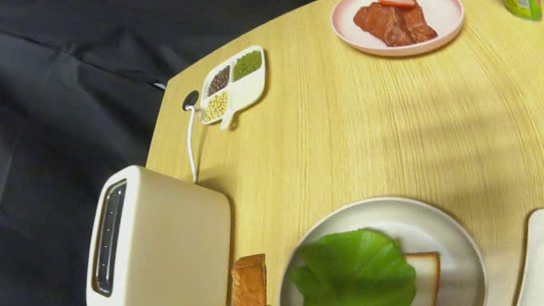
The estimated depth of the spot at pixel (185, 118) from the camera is twenty-four inches.
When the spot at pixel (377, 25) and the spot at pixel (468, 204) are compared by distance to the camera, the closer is the spot at pixel (468, 204).
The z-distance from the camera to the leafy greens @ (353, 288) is nine inches.
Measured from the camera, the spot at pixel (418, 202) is nine inches away.
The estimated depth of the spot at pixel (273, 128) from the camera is seventeen inches.
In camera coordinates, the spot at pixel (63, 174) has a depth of thirty inches.
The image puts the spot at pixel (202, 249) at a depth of thirteen inches.
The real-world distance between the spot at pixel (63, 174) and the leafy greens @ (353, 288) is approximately thirty-seven inches.
